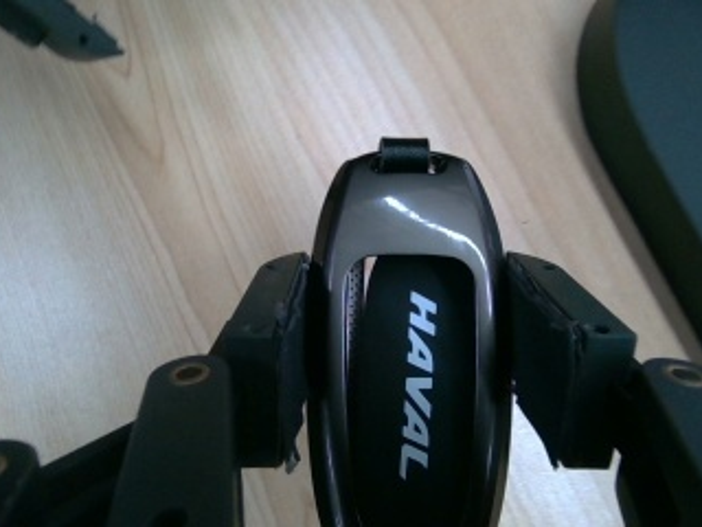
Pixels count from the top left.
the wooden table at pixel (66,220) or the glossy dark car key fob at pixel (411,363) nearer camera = The glossy dark car key fob.
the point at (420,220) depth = 9.3 cm.
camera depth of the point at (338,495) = 8.7 cm.
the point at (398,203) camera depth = 9.4 cm.
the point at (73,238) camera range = 18.5 cm.
